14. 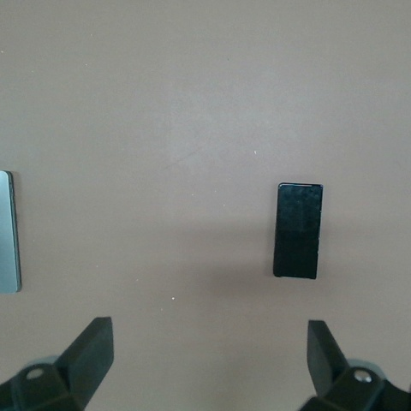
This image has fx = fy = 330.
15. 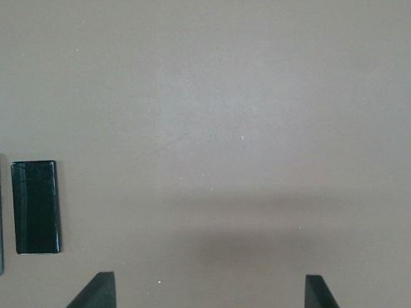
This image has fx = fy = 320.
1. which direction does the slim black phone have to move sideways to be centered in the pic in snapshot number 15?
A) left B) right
B)
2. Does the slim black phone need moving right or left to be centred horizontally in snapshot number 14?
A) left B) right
A)
